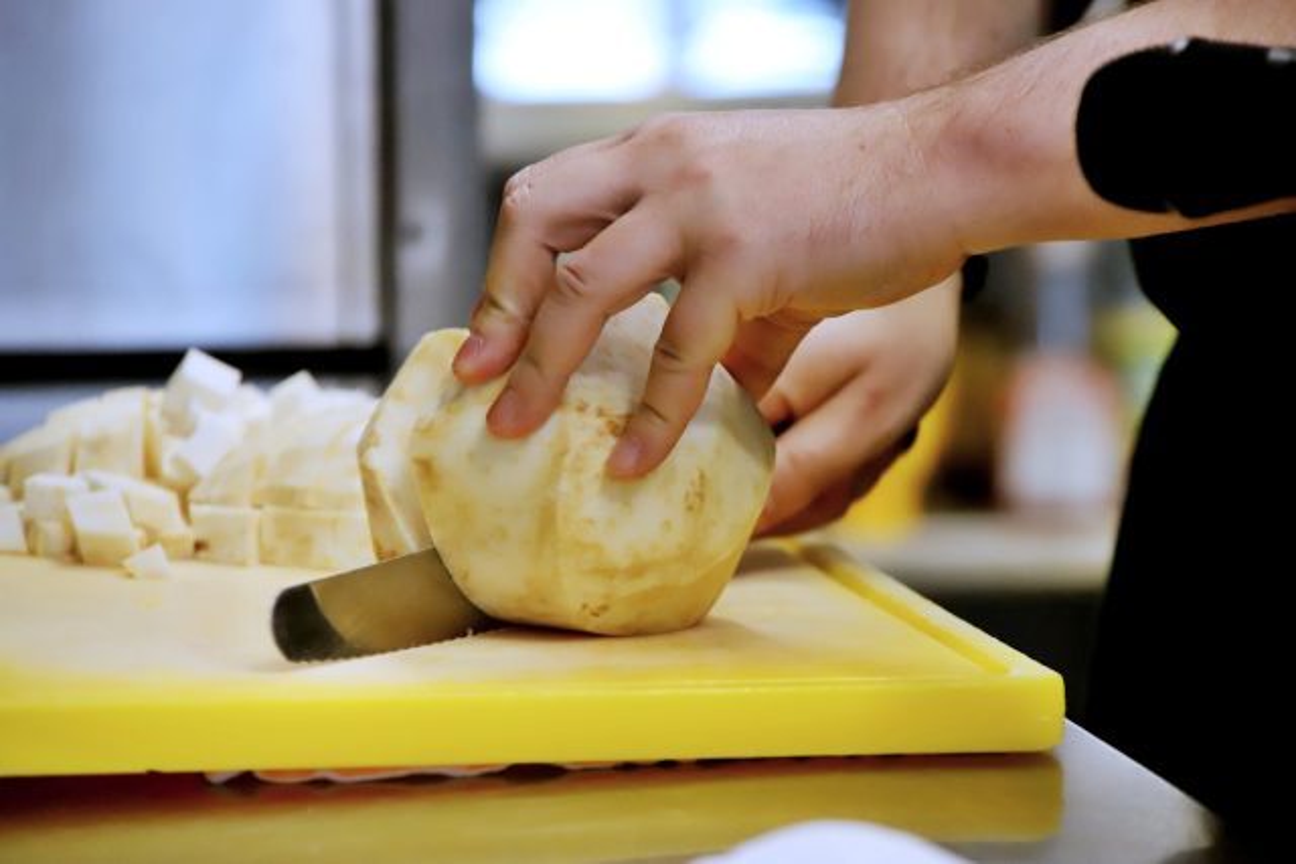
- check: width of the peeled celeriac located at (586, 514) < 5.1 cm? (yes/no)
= No
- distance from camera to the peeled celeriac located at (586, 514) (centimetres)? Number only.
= 81.2
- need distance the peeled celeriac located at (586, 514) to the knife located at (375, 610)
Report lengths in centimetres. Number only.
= 7.5
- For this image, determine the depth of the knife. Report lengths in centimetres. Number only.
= 80.9
